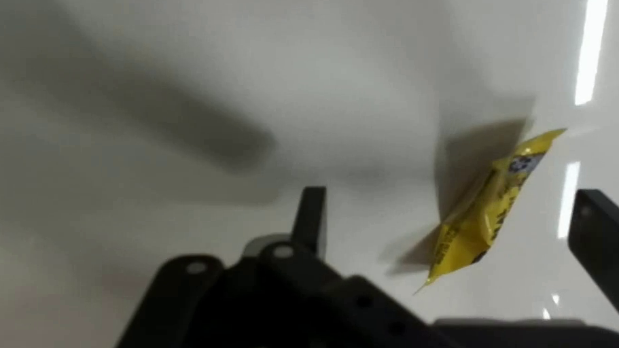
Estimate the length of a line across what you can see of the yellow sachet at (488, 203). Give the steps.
Physical size: about 1.8 cm
Edges: (470, 188), (505, 218)
Size in the image = sqrt((505 - 470)^2 + (218 - 188)^2) = 46 px
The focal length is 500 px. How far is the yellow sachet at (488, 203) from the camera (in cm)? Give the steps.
Distance from the camera = focal length * physical size / size in the image = 500 * 1.8 / 46 = 19.6 cm
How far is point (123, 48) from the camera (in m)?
0.12
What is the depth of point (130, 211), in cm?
17.0
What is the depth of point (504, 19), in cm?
14.1
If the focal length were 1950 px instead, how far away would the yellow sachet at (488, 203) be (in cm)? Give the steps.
Distance from the camera = focal length * physical size / size in the image = 1950 * 1.8 / 46 = 76.3 cm
